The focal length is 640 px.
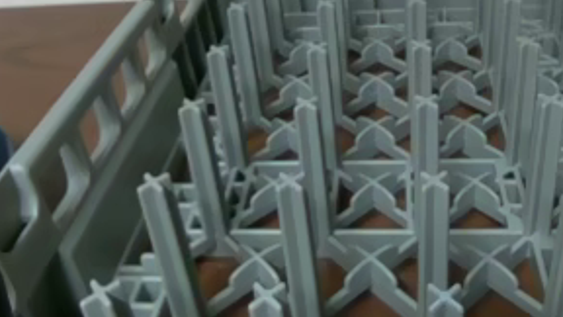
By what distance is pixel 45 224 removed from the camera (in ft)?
0.876

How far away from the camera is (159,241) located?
274 mm

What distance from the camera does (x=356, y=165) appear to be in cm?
36.2

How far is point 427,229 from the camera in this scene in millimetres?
255

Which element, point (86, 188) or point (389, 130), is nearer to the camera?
point (86, 188)

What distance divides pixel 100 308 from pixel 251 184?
0.149 metres

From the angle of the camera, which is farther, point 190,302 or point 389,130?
point 389,130

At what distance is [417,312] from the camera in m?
0.282

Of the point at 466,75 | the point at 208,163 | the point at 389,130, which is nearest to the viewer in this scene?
the point at 208,163

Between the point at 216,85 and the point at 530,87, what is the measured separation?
16.9 centimetres

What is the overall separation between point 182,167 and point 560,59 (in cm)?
27.5

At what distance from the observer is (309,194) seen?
30.8cm

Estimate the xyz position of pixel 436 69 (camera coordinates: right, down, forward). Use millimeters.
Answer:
(114, -65, 453)

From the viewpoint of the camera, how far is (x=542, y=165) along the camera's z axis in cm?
28.5

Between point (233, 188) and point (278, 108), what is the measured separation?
0.286 feet

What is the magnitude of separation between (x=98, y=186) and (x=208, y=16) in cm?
18.7

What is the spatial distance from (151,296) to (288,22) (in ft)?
0.842

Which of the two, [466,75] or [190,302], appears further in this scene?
[466,75]

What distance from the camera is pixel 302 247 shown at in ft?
0.879

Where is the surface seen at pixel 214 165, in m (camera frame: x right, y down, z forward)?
(-0.032, 0.003, 0.317)

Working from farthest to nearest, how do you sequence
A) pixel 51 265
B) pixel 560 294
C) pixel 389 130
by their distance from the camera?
pixel 389 130 → pixel 51 265 → pixel 560 294

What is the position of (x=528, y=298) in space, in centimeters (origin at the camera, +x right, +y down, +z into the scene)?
(10.9, 6.1, 27.9)

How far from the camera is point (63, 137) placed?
0.914 feet
